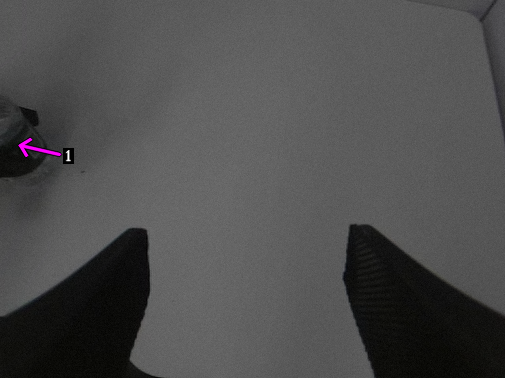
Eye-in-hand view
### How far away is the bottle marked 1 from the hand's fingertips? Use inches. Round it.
Around 14 inches.

